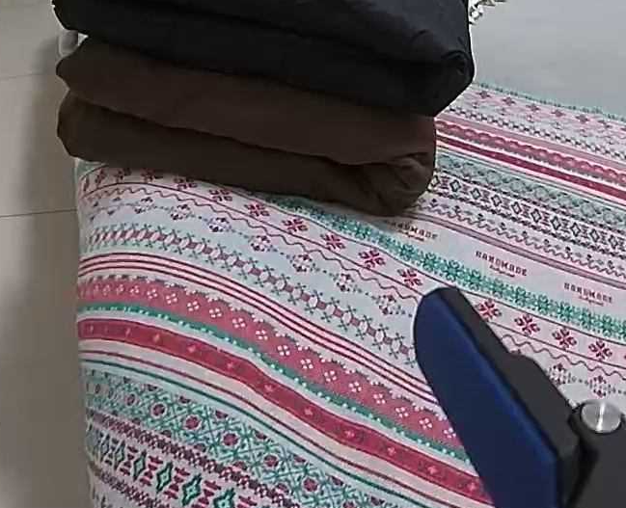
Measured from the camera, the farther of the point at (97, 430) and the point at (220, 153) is the point at (220, 153).
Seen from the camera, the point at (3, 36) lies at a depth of 1.54 metres.
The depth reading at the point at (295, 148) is 0.39 metres.
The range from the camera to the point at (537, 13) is 0.91 metres.
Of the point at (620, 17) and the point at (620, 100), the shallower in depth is the point at (620, 100).
